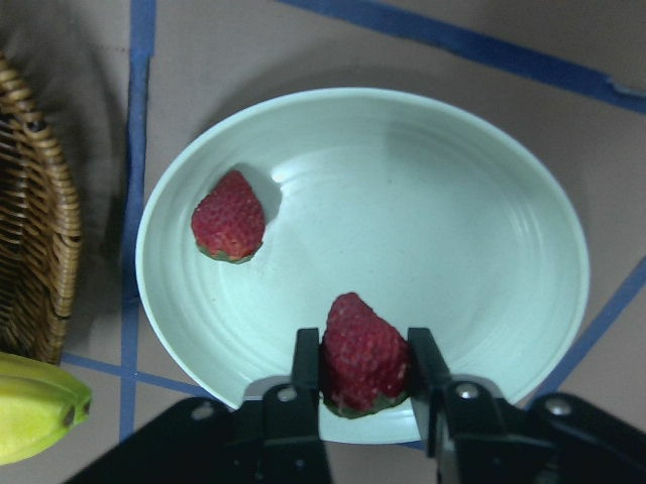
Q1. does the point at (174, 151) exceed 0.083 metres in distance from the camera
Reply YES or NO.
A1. YES

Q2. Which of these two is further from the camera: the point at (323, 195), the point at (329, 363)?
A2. point at (323, 195)

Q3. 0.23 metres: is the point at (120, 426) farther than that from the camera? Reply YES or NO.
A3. YES

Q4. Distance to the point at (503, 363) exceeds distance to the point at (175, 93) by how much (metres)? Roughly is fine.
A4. 0.04

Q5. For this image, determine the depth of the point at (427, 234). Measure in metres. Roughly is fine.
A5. 0.21

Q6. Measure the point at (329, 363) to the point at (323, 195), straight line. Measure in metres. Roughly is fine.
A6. 0.09

